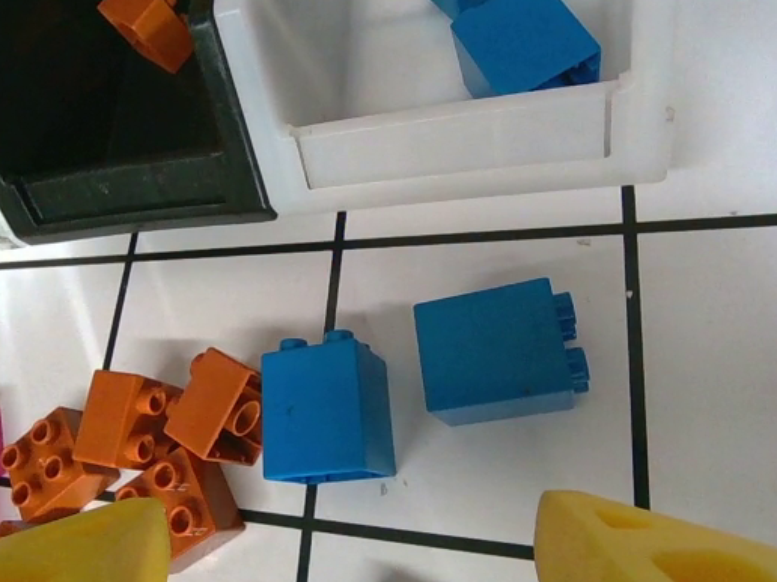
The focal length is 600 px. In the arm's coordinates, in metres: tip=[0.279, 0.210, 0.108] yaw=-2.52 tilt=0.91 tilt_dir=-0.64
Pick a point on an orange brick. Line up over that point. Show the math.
Orange brick: at (148, 24)
Where the gripper would land: (469, 537)
Offset right in the picture ~ -0.110 m
Offset up in the picture ~ 0.212 m
Picture right, in the arm's axes = (cos(yaw), sin(yaw)) = (cos(-2.52), sin(-2.52)) = (-0.813, -0.582)
Picture up, in the arm's axes = (-sin(yaw), cos(yaw)) = (0.582, -0.813)
Move = offset right * picture right + offset up * picture up = -0.110 * (-0.813, -0.582) + 0.212 * (0.582, -0.813) = (0.213, -0.108) m
Target = tip + move = (0.279, 0.210) + (0.213, -0.108) = (0.492, 0.102) m
Length of the move = sqrt(0.213**2 + (-0.108)**2) = 0.239 m
Lined up before moving (within 0.02 m)? 0.239 >= 0.02, so no
